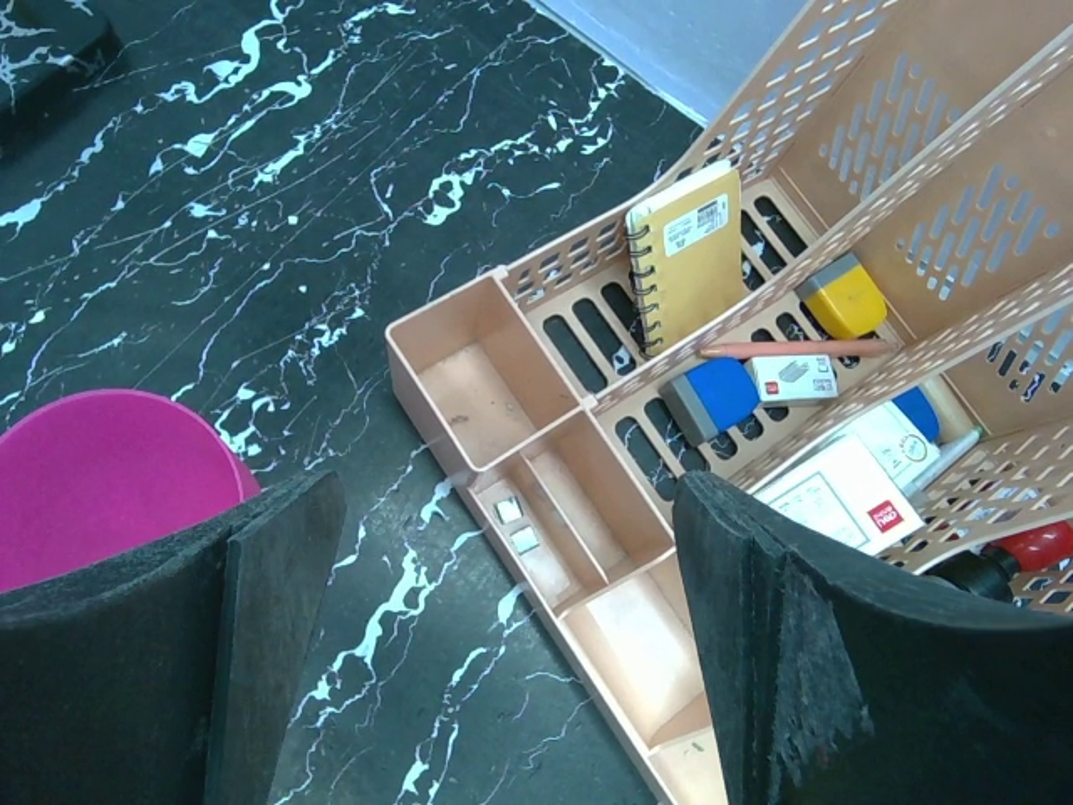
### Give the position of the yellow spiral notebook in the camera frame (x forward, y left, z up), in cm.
(37.7, -8.3, 10.0)

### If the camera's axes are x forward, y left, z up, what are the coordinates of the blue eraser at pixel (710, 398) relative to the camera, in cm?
(40.1, -10.5, 0.6)

